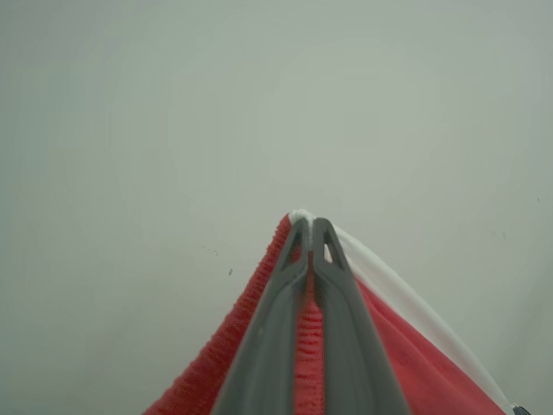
Estimate the distance from the camera to the pale wall at (169, 116). Roughly is fine. Tell me briefly.
Somewhere near 339 mm.
In three-dimensional space, how far apart are the pale wall at (169, 116) and the surface at (135, 209)? Roughly is fine. Answer in a sentence.
I'd say 118 mm.
How far does the camera sit from the surface at (188, 31)? Roughly is fine. Answer in a sentence.
The camera is 348 mm from the surface at (188, 31).
i need the depth for the surface at (261, 52)
Roughly is fine. Tell me briefly.
Roughly 358 mm.
